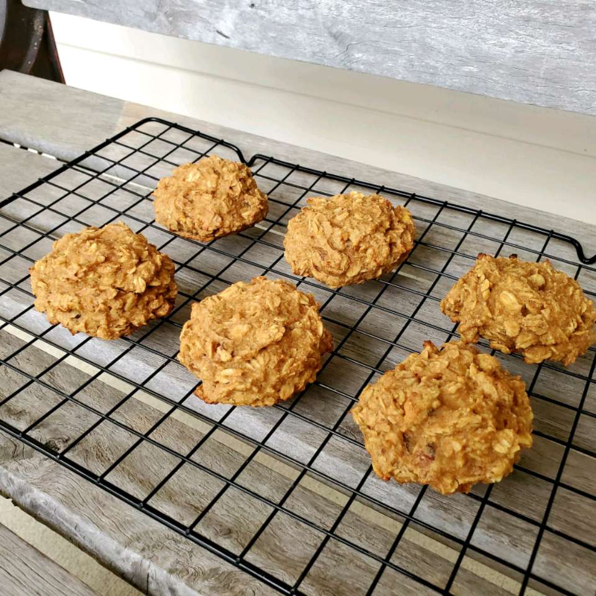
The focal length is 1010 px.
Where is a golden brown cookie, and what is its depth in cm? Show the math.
Pixel: (446, 419)
Opposite edges: (357, 423), (531, 415)
Apparent span = sqrt((531 - 357)**2 + (423 - 415)**2) = 174 px
Real span ~ 7.0 cm
Distance = focal length * real span / apparent span = 1010 * 7.0 / 174 = 40.6 cm
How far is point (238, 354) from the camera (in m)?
0.435
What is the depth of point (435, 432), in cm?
39.8
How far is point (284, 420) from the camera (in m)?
0.453
